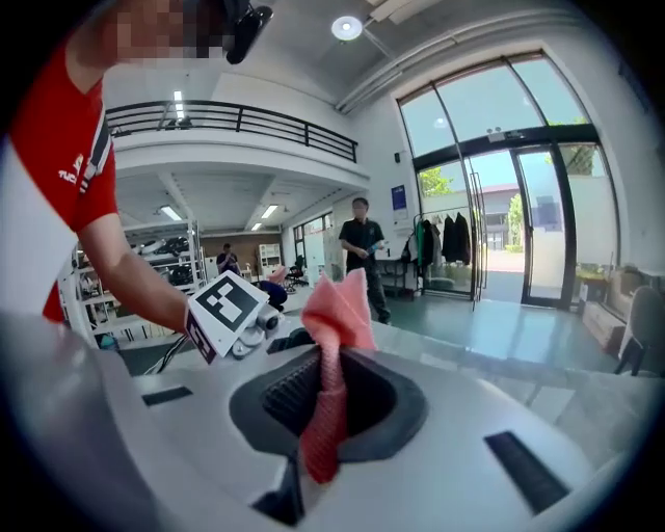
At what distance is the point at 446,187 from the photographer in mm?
2335

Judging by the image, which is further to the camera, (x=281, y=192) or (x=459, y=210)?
(x=281, y=192)

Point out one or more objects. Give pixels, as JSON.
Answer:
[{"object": "cloth", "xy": [339, 306]}]

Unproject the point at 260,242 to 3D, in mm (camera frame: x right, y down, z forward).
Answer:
(-2827, -958, 5539)

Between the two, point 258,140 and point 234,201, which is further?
point 234,201

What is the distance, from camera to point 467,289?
91.81 inches

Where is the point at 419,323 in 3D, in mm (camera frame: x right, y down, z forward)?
(1116, 740, 1871)

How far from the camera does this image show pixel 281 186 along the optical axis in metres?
3.297

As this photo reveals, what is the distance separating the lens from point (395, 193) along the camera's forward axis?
2893 millimetres

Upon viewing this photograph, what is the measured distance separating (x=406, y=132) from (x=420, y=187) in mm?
1313

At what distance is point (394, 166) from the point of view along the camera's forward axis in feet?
9.142

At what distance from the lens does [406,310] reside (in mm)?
2342

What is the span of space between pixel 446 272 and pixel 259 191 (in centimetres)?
453.2

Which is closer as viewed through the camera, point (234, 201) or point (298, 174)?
point (298, 174)

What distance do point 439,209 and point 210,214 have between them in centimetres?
615.8

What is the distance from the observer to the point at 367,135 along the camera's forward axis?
10.133 ft

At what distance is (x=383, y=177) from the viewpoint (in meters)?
3.022

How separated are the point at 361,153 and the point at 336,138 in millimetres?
705
